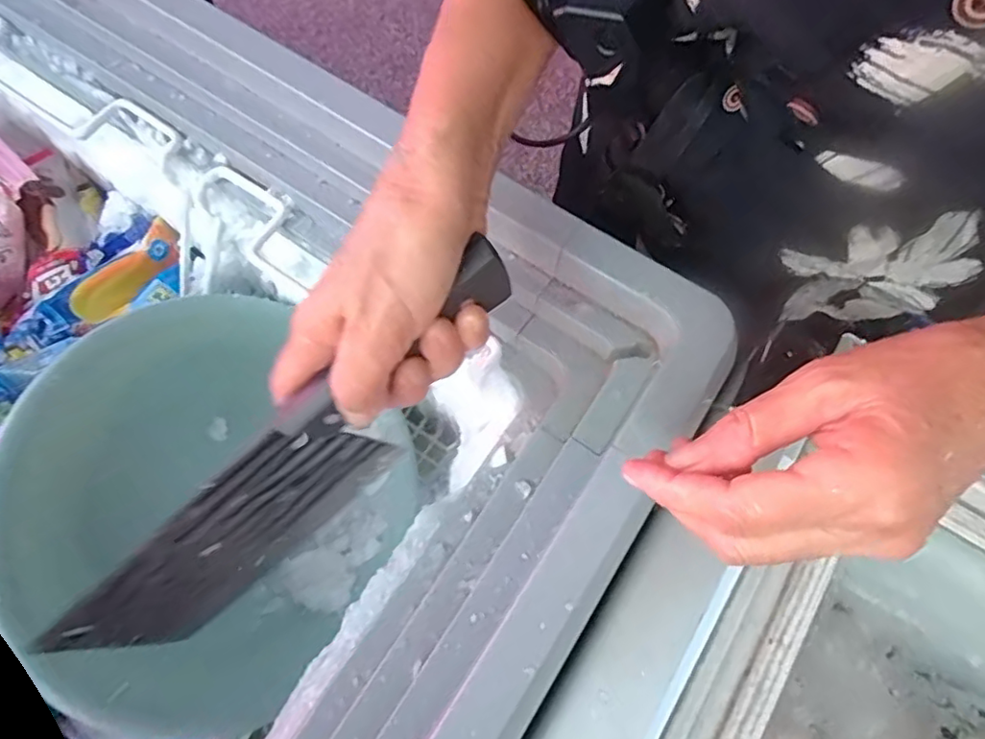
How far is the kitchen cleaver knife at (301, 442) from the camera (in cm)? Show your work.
Edges: (57, 652), (490, 241)
True span across the view ≈ 30.3 cm
Span in the image = √((490 - 57)² + (652 - 241)²) = 597 px
Focal length ≈ 580 px
Distance = focal length · true span / span in the image = 580 · 30.3 / 597 = 29.4 cm
